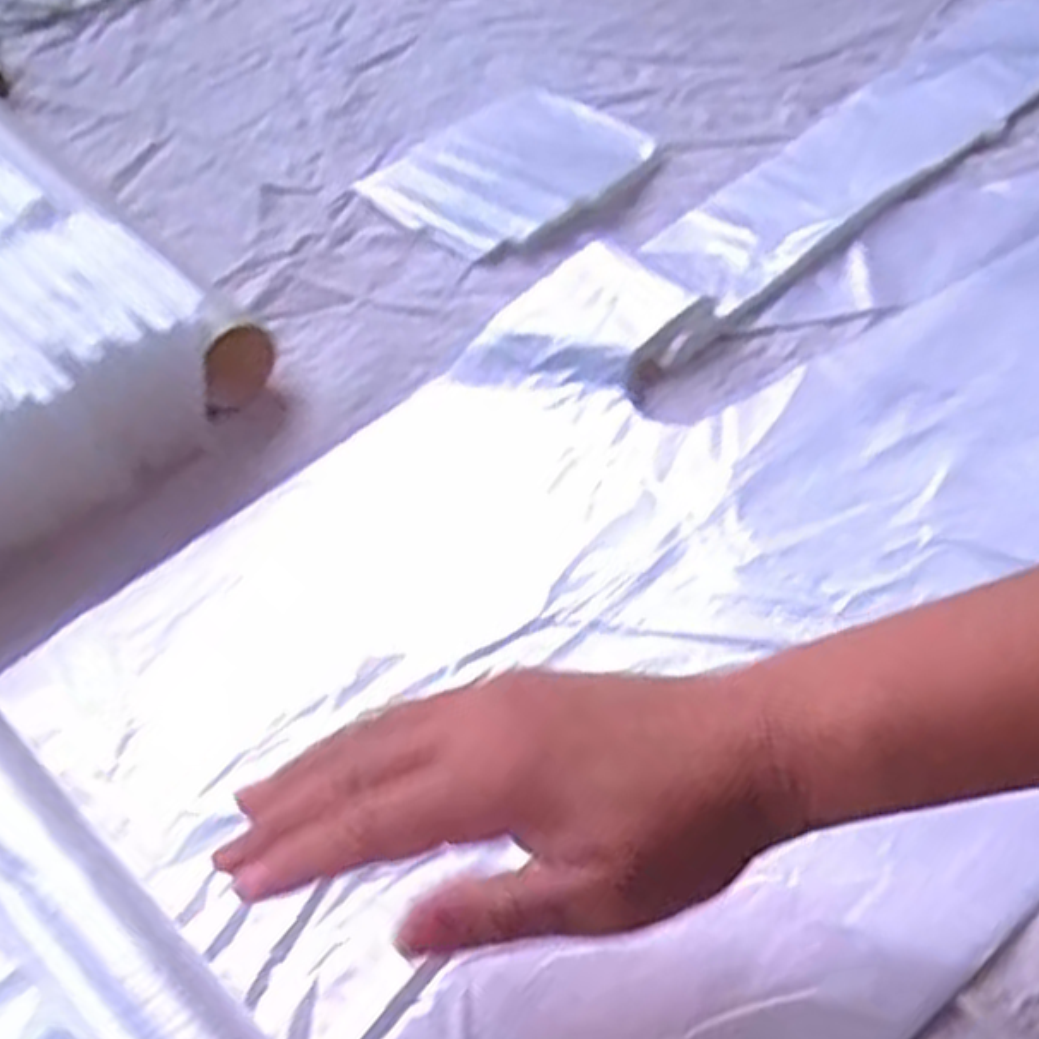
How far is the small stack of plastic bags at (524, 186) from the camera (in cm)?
60.1
